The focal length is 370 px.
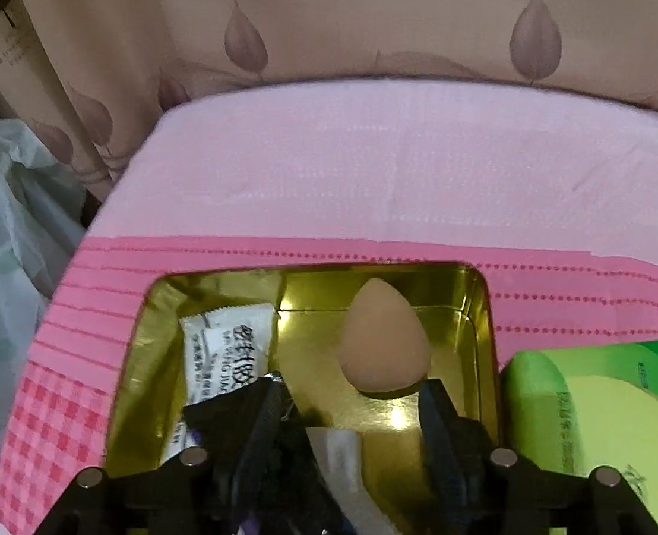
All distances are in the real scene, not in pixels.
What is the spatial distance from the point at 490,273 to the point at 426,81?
0.722ft

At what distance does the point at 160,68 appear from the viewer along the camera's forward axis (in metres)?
0.380

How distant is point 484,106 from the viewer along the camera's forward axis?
283 millimetres

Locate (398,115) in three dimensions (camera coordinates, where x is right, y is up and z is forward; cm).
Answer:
(5.9, 13.3, 29.6)

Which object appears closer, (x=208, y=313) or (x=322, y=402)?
(x=322, y=402)

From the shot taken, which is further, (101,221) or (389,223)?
(101,221)

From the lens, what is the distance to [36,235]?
51.7 cm

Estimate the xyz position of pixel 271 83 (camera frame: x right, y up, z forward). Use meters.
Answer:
(-0.066, 0.206, 0.371)

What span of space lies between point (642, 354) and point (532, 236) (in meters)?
0.123

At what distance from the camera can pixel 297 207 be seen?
0.855ft

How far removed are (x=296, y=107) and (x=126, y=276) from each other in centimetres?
22.1

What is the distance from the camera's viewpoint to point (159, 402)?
177 millimetres

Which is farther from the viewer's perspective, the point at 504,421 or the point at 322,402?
the point at 322,402

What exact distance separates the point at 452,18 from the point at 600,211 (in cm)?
20.7

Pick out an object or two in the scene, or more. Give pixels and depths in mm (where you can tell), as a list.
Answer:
- white sachet (227, 353): 183 mm
- gold tin (479, 347)
- peach egg-shaped makeup sponge (384, 336): 153 mm
- green tissue pack (620, 442): 82 mm

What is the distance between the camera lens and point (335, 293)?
0.189 m

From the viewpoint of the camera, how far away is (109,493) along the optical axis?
6.1 cm

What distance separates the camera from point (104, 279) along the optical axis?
0.268 metres
